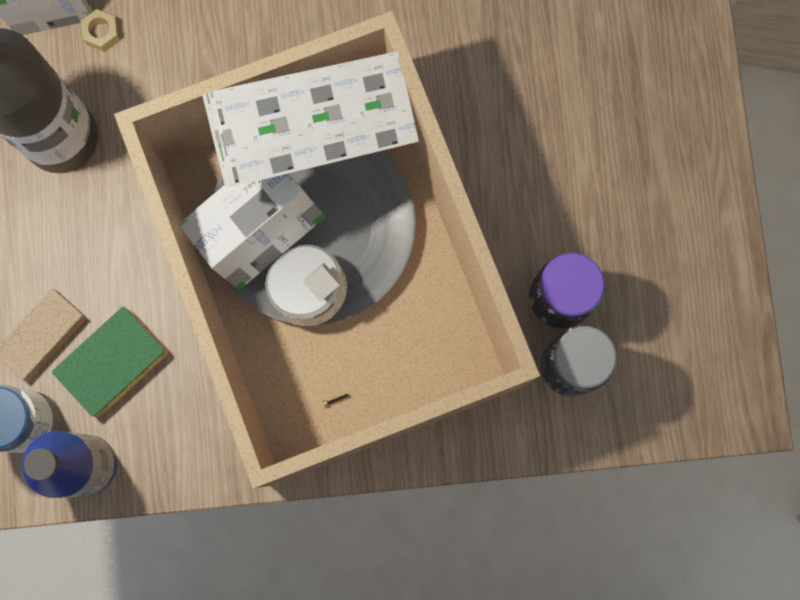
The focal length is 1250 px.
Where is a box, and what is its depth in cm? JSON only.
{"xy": [250, 226], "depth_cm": 129.5}
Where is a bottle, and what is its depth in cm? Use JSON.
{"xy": [68, 464], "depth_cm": 122.5}
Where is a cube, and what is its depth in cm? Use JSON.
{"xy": [321, 281], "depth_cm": 130.8}
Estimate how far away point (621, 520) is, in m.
2.044
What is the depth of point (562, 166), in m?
1.424
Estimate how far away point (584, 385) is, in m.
1.277
